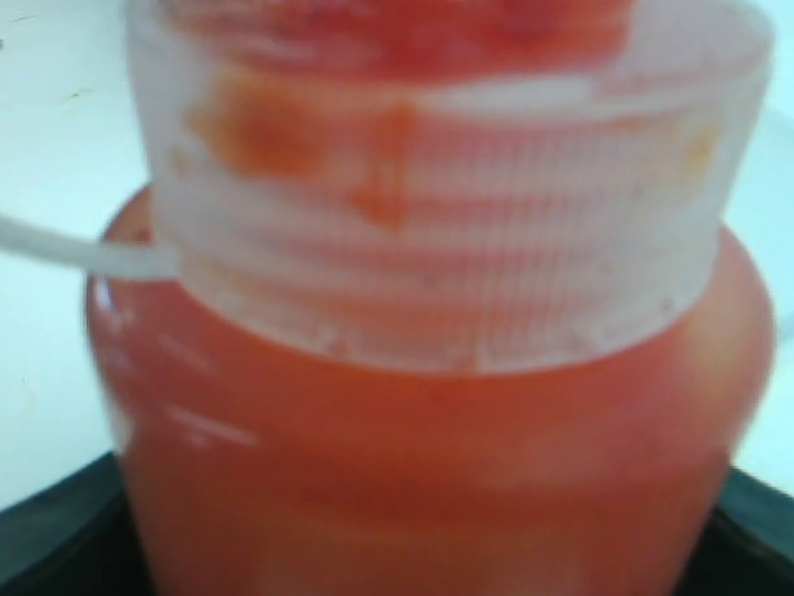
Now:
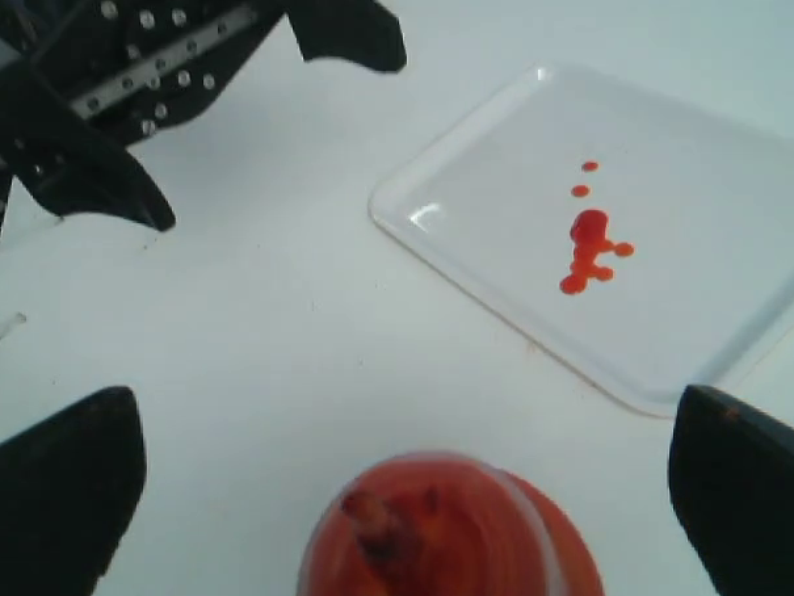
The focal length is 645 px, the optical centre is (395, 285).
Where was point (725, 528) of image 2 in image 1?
on the gripper
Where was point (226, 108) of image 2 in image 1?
out of view
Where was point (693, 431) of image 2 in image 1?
on the gripper
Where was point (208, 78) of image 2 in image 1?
out of view
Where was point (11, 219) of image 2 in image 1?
out of view
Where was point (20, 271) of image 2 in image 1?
out of view
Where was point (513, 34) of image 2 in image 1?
out of view
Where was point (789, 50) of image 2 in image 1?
out of view
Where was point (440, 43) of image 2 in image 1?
out of view
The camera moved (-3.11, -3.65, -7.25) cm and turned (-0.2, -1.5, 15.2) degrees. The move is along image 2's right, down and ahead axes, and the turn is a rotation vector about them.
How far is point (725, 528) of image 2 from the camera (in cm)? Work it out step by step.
In image 1: it moves with the camera, so can't triangulate
Estimated depth: about 10.3 cm
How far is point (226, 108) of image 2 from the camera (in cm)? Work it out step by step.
In image 1: out of view, so can't triangulate
Estimated depth: about 59.6 cm
